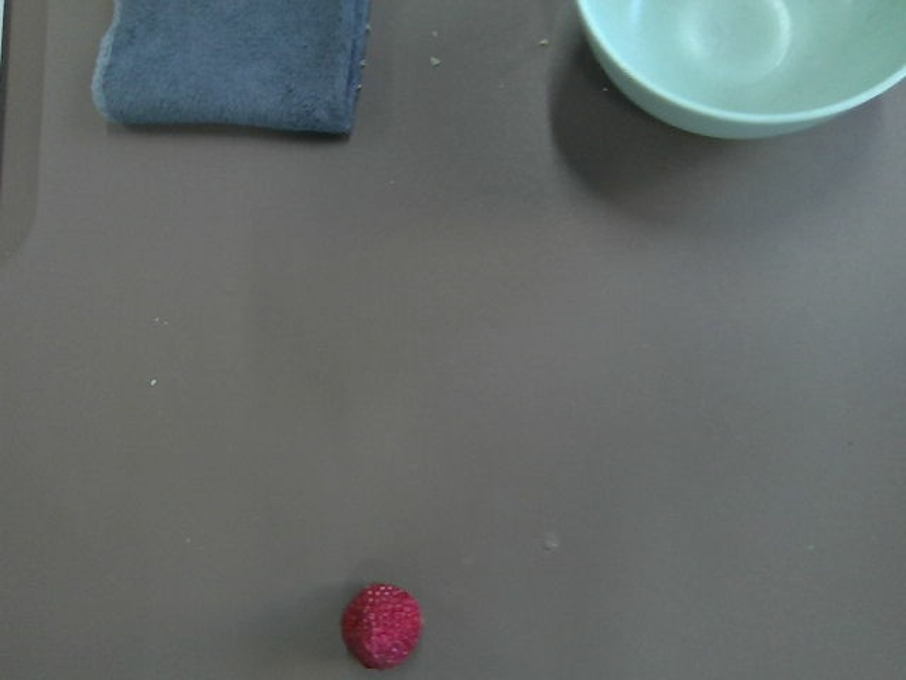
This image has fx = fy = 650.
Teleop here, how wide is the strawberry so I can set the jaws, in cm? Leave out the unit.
3.0
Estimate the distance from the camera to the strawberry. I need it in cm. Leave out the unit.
25.0
